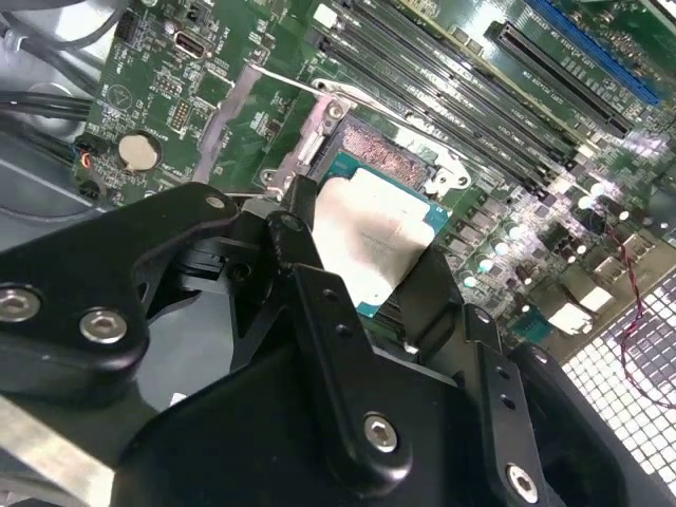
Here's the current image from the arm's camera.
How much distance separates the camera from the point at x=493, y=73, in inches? 8.2 inches
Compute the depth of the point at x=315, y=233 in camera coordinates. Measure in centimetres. 14.2 centimetres
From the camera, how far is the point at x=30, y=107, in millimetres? 223 millimetres
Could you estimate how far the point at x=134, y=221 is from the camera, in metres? 0.084 metres
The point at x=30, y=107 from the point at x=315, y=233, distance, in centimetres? 19.2 centimetres
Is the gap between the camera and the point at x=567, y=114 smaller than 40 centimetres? Yes
